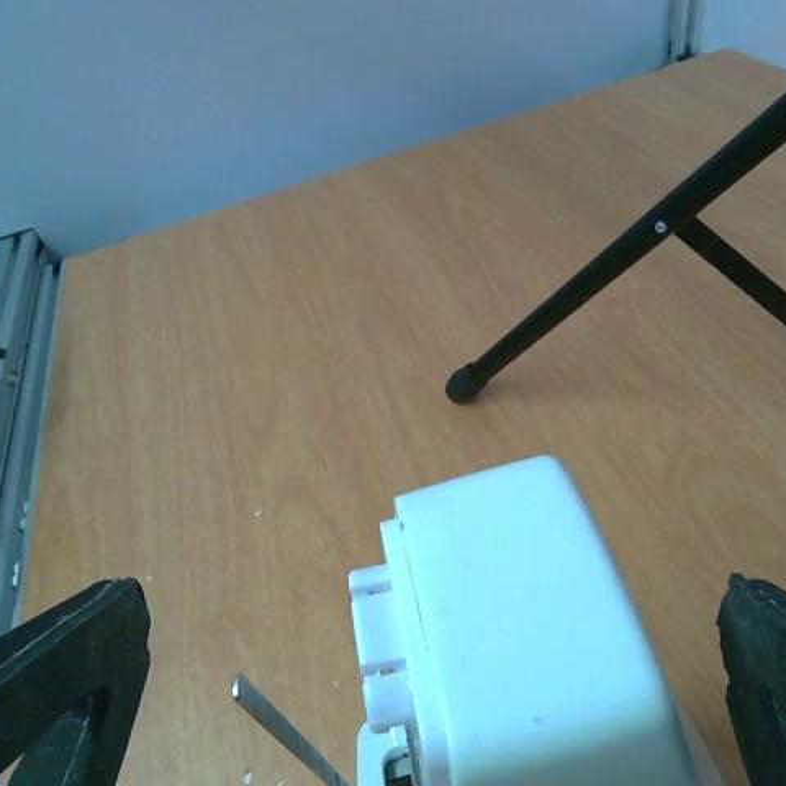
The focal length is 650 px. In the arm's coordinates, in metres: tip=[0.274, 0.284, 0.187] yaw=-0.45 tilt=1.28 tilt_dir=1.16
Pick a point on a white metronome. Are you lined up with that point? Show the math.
White metronome: pixel (514, 645)
Where the gripper would land if lowered vertically: (432, 616)
Offset right in the picture ≈ 0.012 m
Offset up in the picture ≈ -0.014 m
Picture right, in the arm's axes = (cos(yaw), sin(yaw)) = (cos(-0.45), sin(-0.45)) = (0.900, -0.435)
Picture up, in the arm's axes = (-sin(yaw), cos(yaw)) = (0.435, 0.900)
Move = offset right * picture right + offset up * picture up = 0.012 * (0.900, -0.435) + (-0.014) * (0.435, 0.900) = (0.005, -0.018) m
Target = tip + move = (0.274, 0.284) + (0.005, -0.018) = (0.279, 0.266) m
Length of the move = sqrt(0.005^2 + (-0.018)^2) = 0.019 m
Lined up (within 0.02 m)? 0.019 < 0.02, so yes
